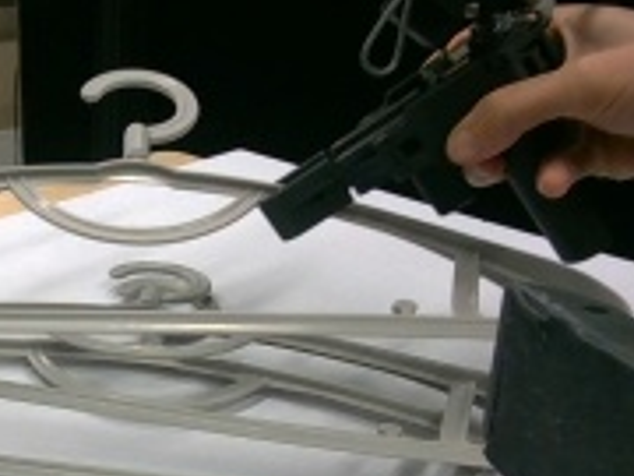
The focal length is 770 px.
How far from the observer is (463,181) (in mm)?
351

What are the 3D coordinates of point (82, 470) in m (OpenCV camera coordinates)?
(-0.094, 0.095, 0.295)

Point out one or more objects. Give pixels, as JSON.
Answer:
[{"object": "top hanger", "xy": [107, 195]}]

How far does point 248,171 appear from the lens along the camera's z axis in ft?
2.267

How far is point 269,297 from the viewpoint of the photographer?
0.479m

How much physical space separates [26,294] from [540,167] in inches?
11.21

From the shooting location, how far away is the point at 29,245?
50.2cm

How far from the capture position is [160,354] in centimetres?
38.3

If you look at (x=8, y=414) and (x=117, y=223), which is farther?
(x=117, y=223)

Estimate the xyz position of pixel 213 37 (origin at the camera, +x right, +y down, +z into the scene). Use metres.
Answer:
(-0.190, -0.362, 1.386)

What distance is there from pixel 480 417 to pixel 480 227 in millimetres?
269

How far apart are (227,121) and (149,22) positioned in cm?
27.4

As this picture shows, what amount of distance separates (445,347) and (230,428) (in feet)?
0.535

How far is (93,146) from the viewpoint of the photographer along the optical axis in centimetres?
162.9

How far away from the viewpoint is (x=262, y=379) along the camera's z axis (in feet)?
1.260

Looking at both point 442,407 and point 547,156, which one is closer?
point 547,156

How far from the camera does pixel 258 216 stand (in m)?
0.605

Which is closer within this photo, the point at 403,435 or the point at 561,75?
the point at 561,75
